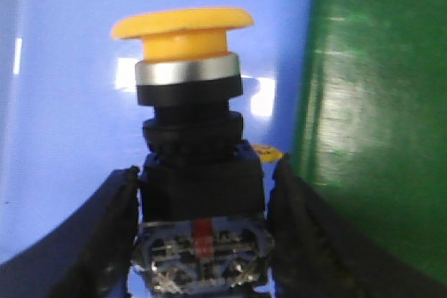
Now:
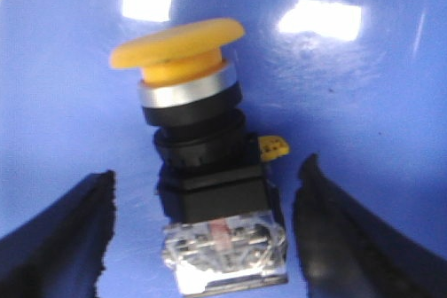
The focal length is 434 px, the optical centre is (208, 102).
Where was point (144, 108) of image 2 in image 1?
moved
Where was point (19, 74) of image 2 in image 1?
[24, 86]
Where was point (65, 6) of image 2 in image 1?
[53, 49]
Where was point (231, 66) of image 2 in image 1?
moved
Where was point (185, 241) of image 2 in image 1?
moved
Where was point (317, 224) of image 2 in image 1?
on the gripper
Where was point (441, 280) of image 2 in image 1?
on the gripper
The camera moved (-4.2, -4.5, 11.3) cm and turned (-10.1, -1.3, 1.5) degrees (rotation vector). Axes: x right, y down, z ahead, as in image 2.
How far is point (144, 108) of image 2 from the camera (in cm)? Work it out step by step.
Same point in image 1: it moved, so can't triangulate
Estimated depth: about 11.9 cm
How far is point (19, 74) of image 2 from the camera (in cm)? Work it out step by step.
Same point in image 1: (24, 86)
Lens distortion: small
Without the rotation = (24, 86) rotated by (10.1, 1.3, -1.5) degrees = (30, 13)
Parallax in y = 13 - 74 = -61 px
Pixels from centre = 13 - 102 = -89 px
Depth = (focal length * move down - pixels from centre * move ahead) / parallax = (434 * (-4.5) - (-89) * 11.3) / (-61) = (-1953 - (-1005.7)) / (-61) = -947.3 / (-61) = 15.5 cm
